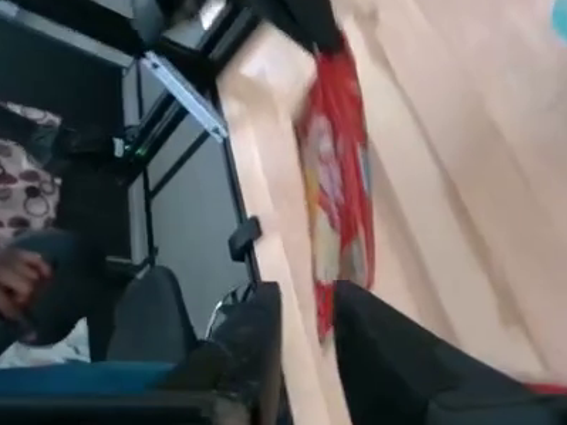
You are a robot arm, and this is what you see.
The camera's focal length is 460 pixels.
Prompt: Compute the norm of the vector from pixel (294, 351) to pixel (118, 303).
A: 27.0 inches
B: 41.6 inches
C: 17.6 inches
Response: B

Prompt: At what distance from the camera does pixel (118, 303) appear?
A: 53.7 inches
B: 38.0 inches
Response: A

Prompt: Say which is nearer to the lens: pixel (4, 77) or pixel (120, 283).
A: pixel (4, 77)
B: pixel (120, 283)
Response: B

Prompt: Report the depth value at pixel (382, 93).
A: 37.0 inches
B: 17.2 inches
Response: B

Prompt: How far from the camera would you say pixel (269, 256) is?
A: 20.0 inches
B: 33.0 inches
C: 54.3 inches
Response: A

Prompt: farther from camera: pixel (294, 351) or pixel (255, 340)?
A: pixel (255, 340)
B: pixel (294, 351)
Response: B

